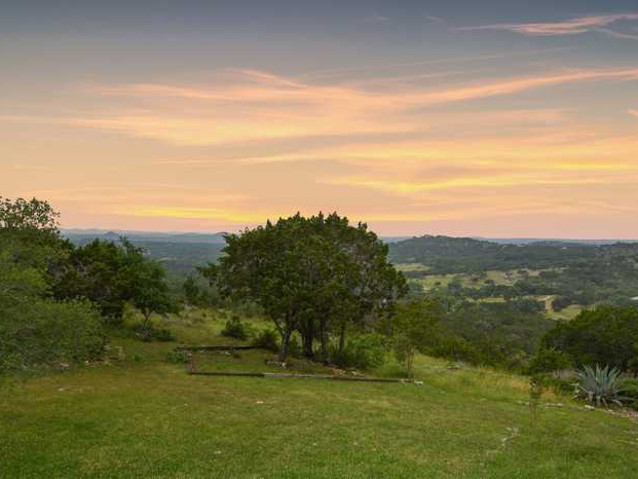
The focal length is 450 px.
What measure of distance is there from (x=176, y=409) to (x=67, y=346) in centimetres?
550

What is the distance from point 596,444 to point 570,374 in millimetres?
16789

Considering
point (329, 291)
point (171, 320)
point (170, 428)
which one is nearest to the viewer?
point (170, 428)

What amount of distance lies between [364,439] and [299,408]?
4.86 m

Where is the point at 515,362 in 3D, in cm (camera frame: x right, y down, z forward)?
(2277, 1428, 5145)

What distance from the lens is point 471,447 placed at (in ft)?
51.8

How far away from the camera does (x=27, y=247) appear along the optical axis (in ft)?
51.6

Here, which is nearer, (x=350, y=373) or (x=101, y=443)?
(x=101, y=443)

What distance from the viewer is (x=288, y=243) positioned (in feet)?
111

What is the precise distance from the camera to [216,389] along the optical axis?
23335mm

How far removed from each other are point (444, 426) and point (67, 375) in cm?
1928

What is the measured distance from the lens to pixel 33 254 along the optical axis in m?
15.8

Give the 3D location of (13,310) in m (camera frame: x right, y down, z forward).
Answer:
(-8.67, 2.04, 12.96)

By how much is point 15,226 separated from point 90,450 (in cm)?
962

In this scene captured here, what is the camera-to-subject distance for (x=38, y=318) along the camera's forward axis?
13.9 m

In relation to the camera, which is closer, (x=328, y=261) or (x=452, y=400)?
(x=452, y=400)

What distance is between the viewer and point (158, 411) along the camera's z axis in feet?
60.5

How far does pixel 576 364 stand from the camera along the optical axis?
39.1m

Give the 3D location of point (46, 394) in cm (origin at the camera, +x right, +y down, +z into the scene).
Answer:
(-1204, 686, 2014)

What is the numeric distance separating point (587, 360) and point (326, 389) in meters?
27.5

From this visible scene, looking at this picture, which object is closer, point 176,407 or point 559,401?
point 176,407

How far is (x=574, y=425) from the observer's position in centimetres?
2025

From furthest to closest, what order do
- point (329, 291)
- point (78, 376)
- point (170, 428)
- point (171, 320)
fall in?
point (171, 320)
point (329, 291)
point (78, 376)
point (170, 428)
